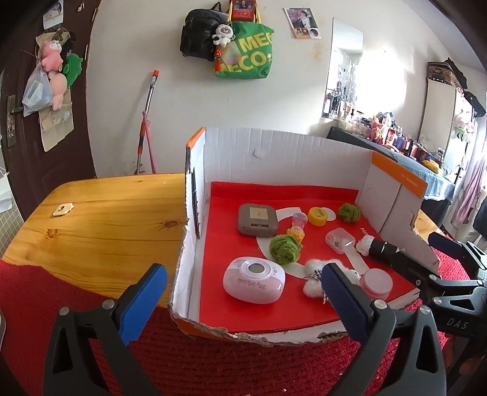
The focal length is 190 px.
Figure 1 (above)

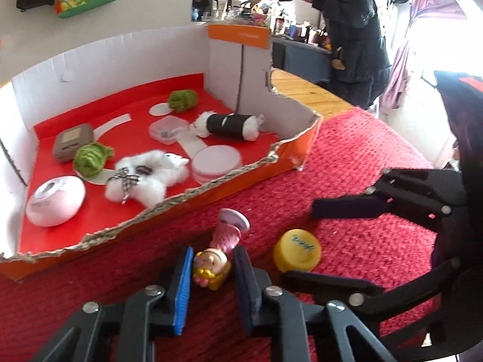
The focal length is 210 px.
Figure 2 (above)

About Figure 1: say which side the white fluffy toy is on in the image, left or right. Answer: Right.
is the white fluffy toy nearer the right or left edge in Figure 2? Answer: Left.
